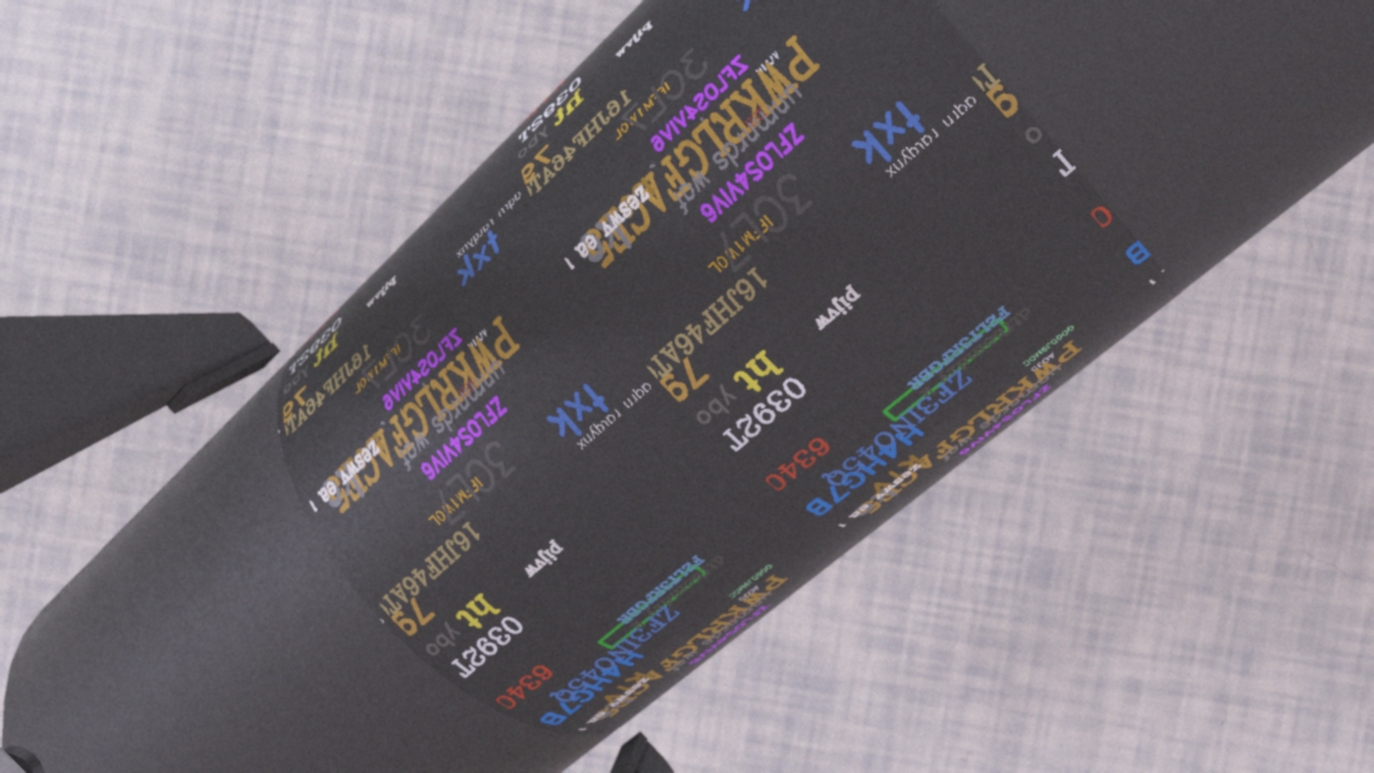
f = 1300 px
Which one is more in the foreground, the point at <1066, 389> or the point at <1057, 348>?
A) the point at <1057, 348>
B) the point at <1066, 389>
Answer: A
Which one is more in the foreground, the point at <358, 428> or the point at <1150, 42>?
A) the point at <1150, 42>
B) the point at <358, 428>
Answer: A
Which one is more in the foreground, the point at <896, 107> or the point at <461, 734>?
A) the point at <461, 734>
B) the point at <896, 107>
Answer: B
The point at <461, 734> to the point at <1150, 42>, how far?
A) 1.8 cm
B) 3.5 cm
C) 7.0 cm
D) 13.8 cm
Answer: D
Straight-line distance, the point at <358, 428> to the point at <896, 107>?
A) 1.9 cm
B) 9.1 cm
C) 4.2 cm
Answer: B
